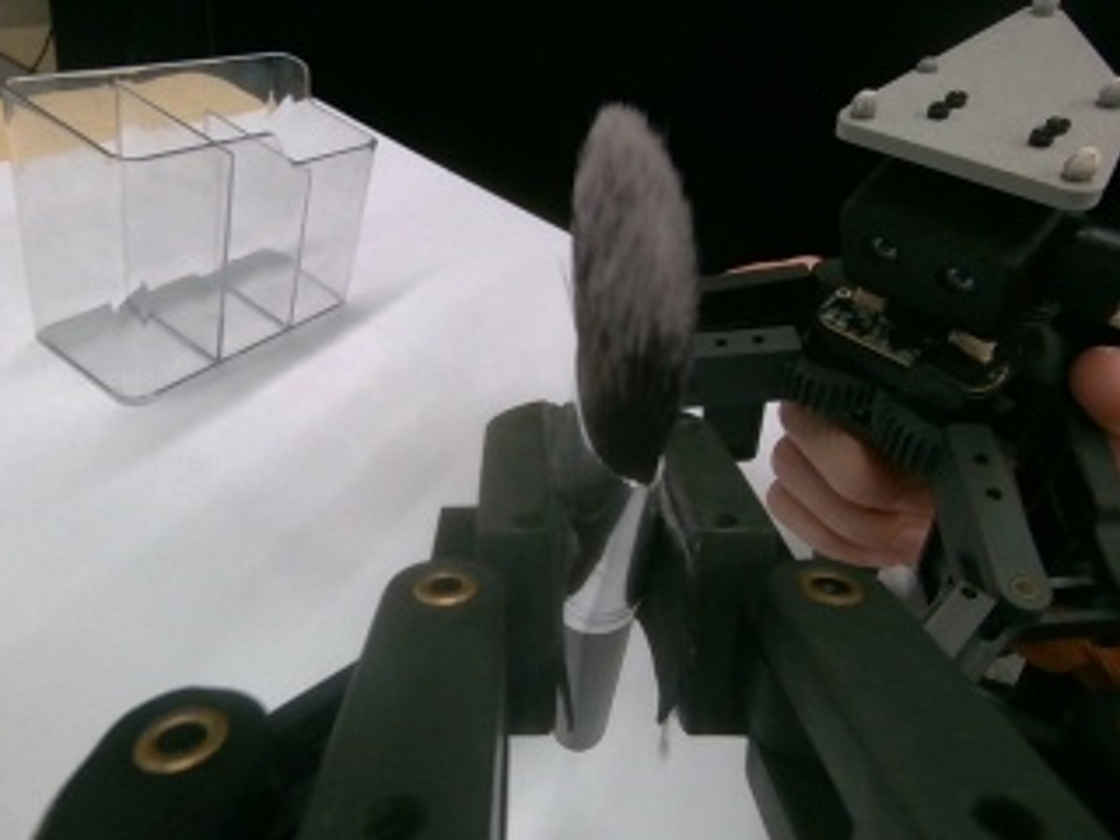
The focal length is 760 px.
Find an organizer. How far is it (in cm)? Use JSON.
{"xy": [190, 169], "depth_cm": 24.7}
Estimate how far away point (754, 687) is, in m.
0.076
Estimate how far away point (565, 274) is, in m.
0.470
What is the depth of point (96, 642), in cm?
21.7
